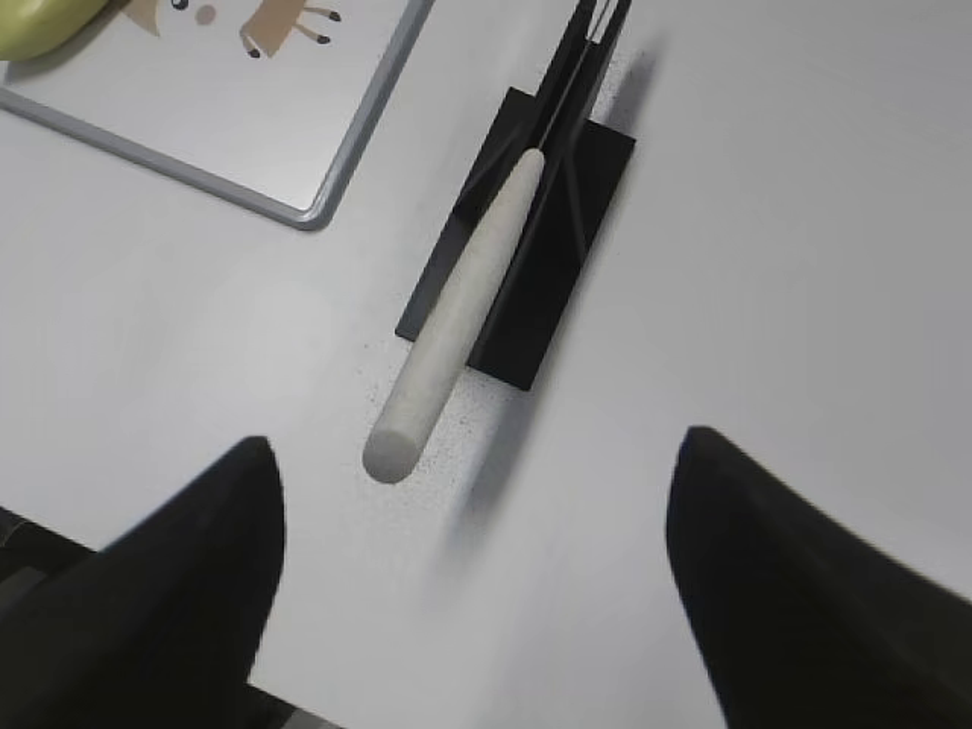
(1) How far left/right must the TCP travel to sit in line with the handle seen at (457, 319) in m? Use signs: + is right.
Solution: -0.006
(2) How far must the jaws travel forward to reach the level of the handle seen at (457, 319) in m?
Solution: 0.131
